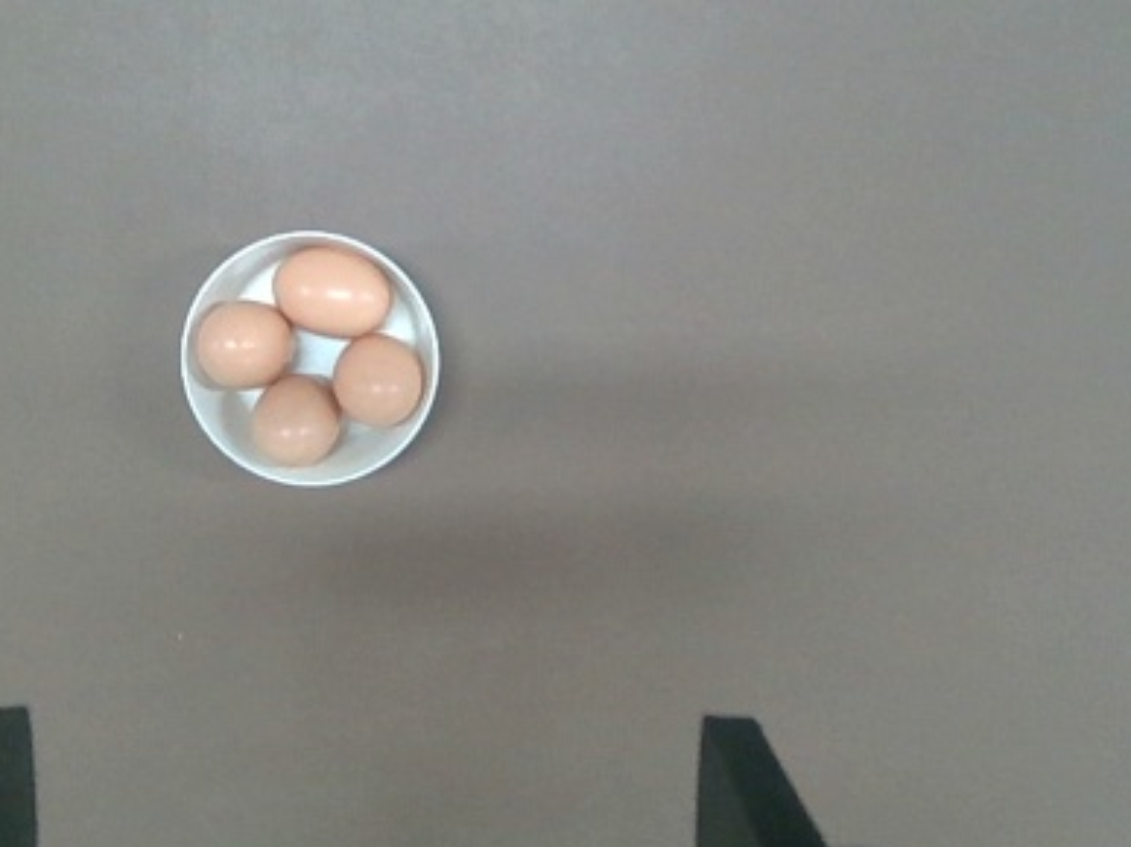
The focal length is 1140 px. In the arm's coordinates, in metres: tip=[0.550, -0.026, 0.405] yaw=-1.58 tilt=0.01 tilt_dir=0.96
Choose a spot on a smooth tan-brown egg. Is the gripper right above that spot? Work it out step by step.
Smooth tan-brown egg: at (299, 416)
Where the gripper would land: (429, 373)
Error right in the image ~ -0.061 m
Error up in the image ~ -0.019 m
Image right, in the arm's axes = (cos(yaw), sin(yaw)) = (cos(-1.58), sin(-1.58)) = (-0.009, -1.000)
Image up, in the arm's axes = (-sin(yaw), cos(yaw)) = (1.000, -0.009)
Move = error right * image right + error up * image up = -0.061 * (-0.009, -1.000) + (-0.019) * (1.000, -0.009) = (-0.018, 0.061) m
Target = tip + move = (0.550, -0.026) + (-0.018, 0.061) = (0.532, 0.035) m
Length of the move = sqrt((-0.018)**2 + 0.061**2) = 0.064 m
Lined up (within 0.02 m)? 0.064 >= 0.02, so no
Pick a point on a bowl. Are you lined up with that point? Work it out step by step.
Bowl: at (246, 276)
Where the gripper would land: (429, 373)
Error right in the image ~ -0.088 m
Error up in the image ~ 0.045 m
Image right, in the arm's axes = (cos(yaw), sin(yaw)) = (cos(-1.58), sin(-1.58)) = (-0.009, -1.000)
Image up, in the arm's axes = (-sin(yaw), cos(yaw)) = (1.000, -0.009)
Move = error right * image right + error up * image up = -0.088 * (-0.009, -1.000) + 0.045 * (1.000, -0.009) = (0.046, 0.088) m
Target = tip + move = (0.550, -0.026) + (0.046, 0.088) = (0.596, 0.062) m
Length of the move = sqrt(0.046**2 + 0.088**2) = 0.099 m
Lined up (within 0.02 m)? 0.099 >= 0.02, so no
